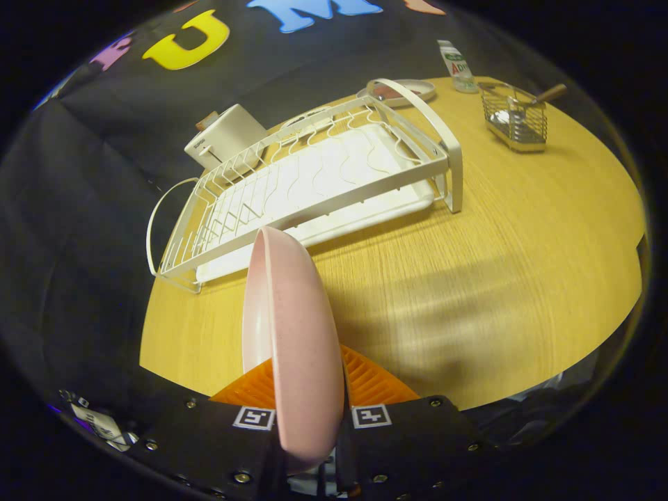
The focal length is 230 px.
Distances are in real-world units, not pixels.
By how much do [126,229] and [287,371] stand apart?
38.72 inches

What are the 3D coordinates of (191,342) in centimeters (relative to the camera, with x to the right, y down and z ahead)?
(-21.5, 16.0, 27.1)

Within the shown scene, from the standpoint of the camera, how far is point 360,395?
77 millimetres

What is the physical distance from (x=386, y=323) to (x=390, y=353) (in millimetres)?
30

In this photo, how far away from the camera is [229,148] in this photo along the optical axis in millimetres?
413

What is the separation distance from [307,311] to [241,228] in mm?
313

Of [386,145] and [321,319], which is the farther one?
[386,145]

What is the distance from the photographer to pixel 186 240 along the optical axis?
450 millimetres

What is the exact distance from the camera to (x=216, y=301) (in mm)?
296

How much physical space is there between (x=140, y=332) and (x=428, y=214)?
3.230ft

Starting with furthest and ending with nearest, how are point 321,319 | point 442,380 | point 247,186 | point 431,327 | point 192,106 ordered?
point 192,106
point 247,186
point 431,327
point 442,380
point 321,319

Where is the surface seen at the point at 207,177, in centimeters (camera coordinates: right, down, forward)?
(-26.8, -18.6, 41.4)

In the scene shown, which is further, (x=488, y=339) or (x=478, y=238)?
(x=478, y=238)

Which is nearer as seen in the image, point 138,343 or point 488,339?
point 488,339

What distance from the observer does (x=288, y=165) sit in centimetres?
41.5

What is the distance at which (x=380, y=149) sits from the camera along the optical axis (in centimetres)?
32.7

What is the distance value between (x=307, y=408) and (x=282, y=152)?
54.4 centimetres

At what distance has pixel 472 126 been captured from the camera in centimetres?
27.7

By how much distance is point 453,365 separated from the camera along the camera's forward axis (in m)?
0.134

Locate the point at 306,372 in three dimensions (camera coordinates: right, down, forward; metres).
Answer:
(-0.009, 0.049, 0.069)

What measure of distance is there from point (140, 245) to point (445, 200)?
3.284 feet

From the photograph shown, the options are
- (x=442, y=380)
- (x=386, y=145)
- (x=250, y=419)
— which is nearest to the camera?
(x=250, y=419)

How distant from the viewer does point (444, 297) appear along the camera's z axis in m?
0.171
